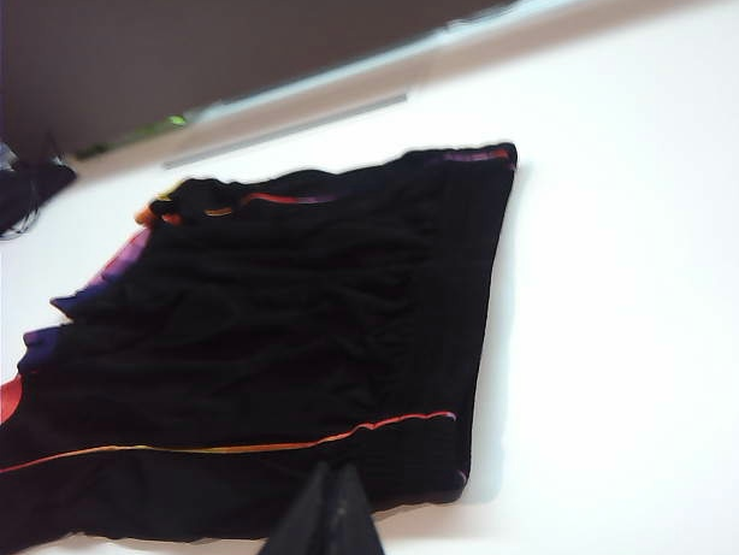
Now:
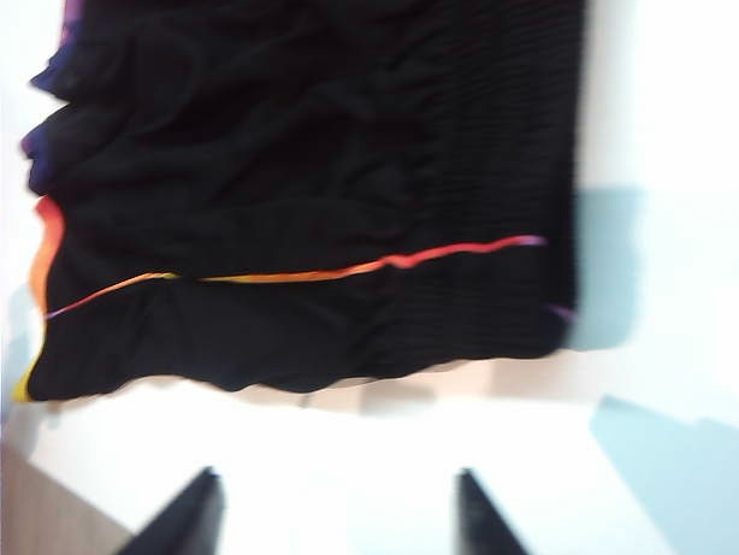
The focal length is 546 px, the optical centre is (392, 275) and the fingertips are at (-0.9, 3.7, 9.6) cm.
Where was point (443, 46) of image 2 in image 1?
[411, 330]
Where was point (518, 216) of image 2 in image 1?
[446, 403]
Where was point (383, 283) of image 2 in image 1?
[349, 445]
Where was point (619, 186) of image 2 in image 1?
[498, 414]
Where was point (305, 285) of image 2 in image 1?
[276, 454]
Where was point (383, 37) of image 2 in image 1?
[377, 321]
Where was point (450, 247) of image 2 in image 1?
[404, 417]
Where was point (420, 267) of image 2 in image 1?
[382, 429]
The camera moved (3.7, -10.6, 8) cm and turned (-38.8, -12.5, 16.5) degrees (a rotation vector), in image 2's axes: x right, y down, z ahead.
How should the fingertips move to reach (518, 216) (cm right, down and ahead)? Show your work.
Same point in image 1: (446, 403)
Lens distortion: small
With the camera's turn undone = (446, 403) rotated by (38.8, 12.5, -16.5) degrees = (565, -32)
Disparity in y = -32 − 216 = -248 px
Pixels from centre = -32 − 275 = -307 px
Depth = (focal length × move down − pixels from centre × move ahead) / disparity = (546 × (-10.6) − (-307) × 8) / (-248) = (-5787.6 − (-2456)) / (-248) = -3331.6 / (-248) = 13.4 cm
Right of the camera = (x − centre x) × depth / focal length = (518 − 392) × 13.4 / 546 = 3.1 cm
Down from the camera = (y − centre y) × depth / focal length = (216 − 275) × 13.4 / 546 = -1.4 cm
From the fingertips = (right, down, depth) − fingertips = (3.1, -1.4, 13.4) − (-0.9, 3.7, 9.6) = (4.0, -5.1, 3.8) cm
Would closing now pinch that exact spot? no
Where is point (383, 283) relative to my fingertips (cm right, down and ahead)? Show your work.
Same point in image 1: (349, 445)
Lens distortion: small
With the camera's turn undone = (349, 445) rotated by (38.8, 12.5, -16.5) degrees = (468, 50)
Disparity in y = 50 − 283 = -233 px
Pixels from centre = 50 − 275 = -225 px
Depth = (focal length × move down − pixels from centre × move ahead) / disparity = (546 × (-10.6) − (-225) × 8) / (-233) = (-5787.6 − (-1800)) / (-233) = -3987.6 / (-233) = 17.1 cm
Right of the camera = (x − centre x) × depth / focal length = (383 − 392) × 17.1 / 546 = -0.3 cm
Down from the camera = (y − centre y) × depth / focal length = (283 − 275) × 17.1 / 546 = 0.3 cm
From the fingertips = (right, down, depth) − fingertips = (-0.3, 0.3, 17.1) − (-0.9, 3.7, 9.6) = (0.6, -3.4, 7.5) cm
Would closing now pinch that exact spot? no
